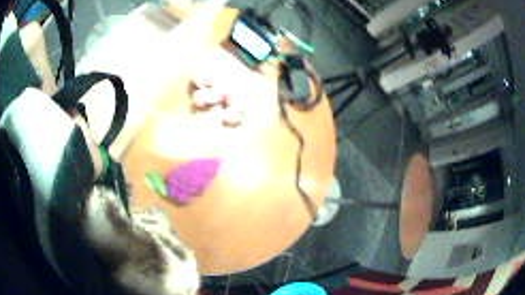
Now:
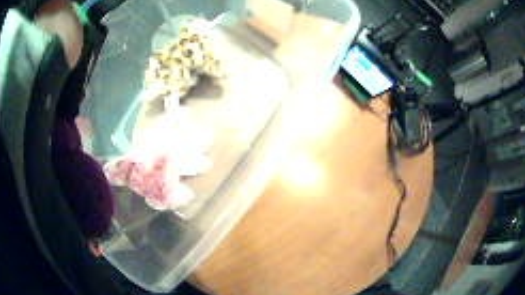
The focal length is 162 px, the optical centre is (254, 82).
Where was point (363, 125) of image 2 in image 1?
[254, 83]
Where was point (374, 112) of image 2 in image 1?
[263, 73]
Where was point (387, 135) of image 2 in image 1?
[277, 92]
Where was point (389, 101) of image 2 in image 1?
[277, 65]
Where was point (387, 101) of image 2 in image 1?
[275, 65]
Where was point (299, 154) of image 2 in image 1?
[198, 101]
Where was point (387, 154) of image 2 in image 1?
[278, 107]
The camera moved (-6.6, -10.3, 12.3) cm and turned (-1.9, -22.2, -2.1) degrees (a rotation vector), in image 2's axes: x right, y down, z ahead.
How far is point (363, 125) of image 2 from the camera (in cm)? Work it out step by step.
Match in image 1: (254, 83)
Lens distortion: too large to triangulate
Depth ≈ 29.8 cm
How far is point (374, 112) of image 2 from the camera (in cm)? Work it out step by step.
Match in image 1: (263, 73)
Lens distortion: too large to triangulate
Depth ≈ 30.8 cm
